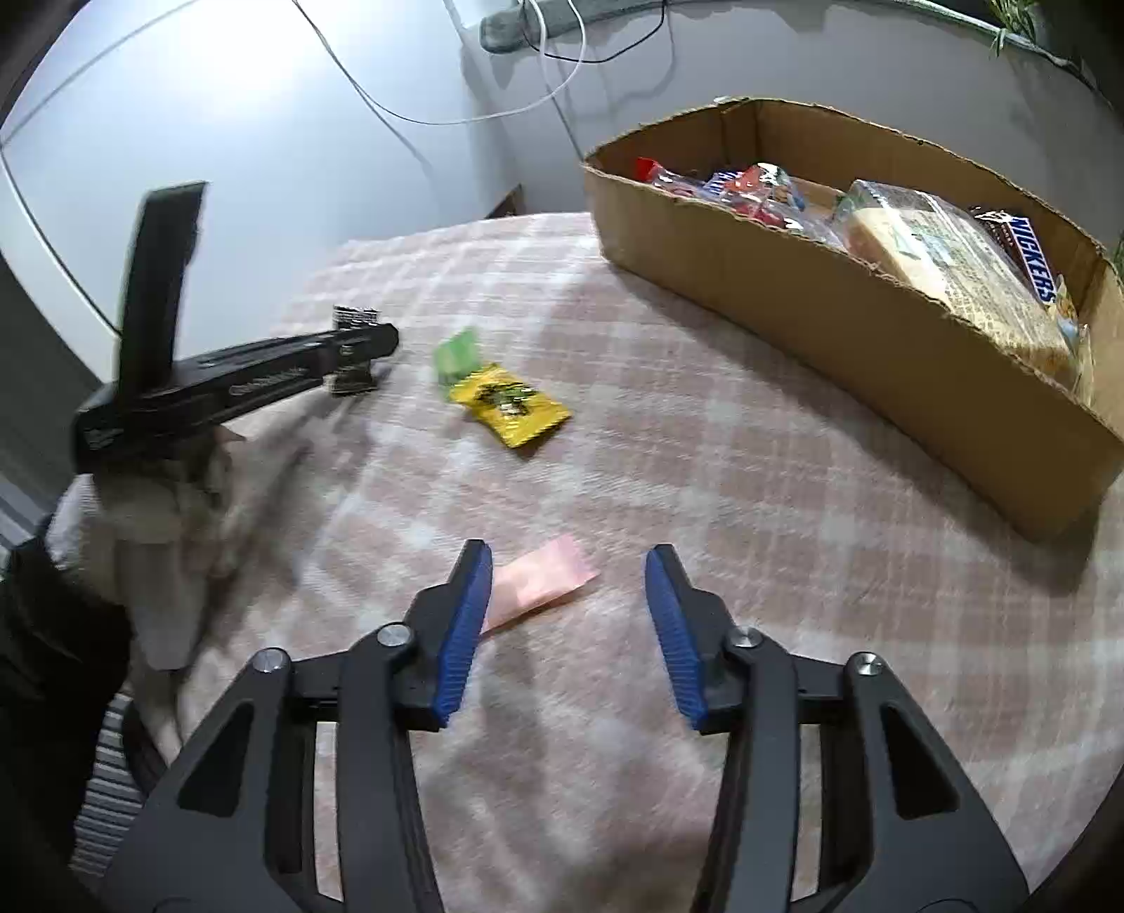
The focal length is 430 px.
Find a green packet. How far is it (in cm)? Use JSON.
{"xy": [458, 356], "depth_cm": 20.5}
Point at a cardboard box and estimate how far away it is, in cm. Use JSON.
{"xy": [798, 305], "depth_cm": 12.5}
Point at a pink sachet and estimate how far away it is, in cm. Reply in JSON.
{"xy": [556, 569], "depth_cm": 13.5}
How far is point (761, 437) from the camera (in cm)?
14.1
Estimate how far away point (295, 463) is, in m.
0.203
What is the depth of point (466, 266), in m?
0.264
